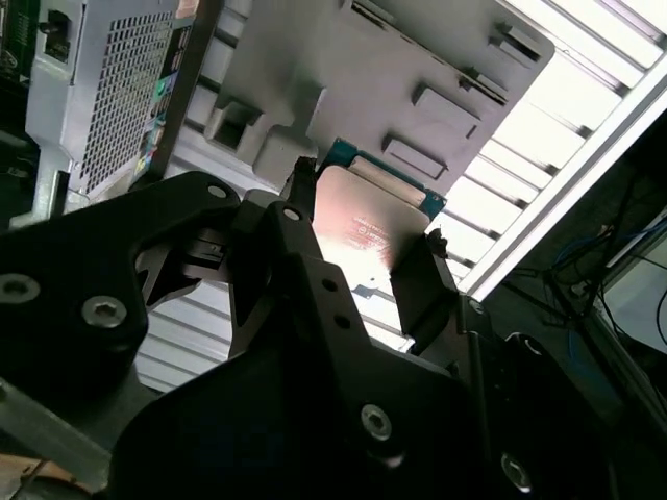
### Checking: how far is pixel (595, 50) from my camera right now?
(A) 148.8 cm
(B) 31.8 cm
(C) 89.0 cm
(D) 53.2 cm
(B)

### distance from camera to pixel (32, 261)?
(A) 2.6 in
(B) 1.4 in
(A)

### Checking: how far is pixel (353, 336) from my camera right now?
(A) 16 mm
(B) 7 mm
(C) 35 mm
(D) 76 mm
(D)

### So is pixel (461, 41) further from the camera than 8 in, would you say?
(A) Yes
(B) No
(A)

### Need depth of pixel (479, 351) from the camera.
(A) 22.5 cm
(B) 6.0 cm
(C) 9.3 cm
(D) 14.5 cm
(C)

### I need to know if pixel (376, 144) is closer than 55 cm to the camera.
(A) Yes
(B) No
(A)

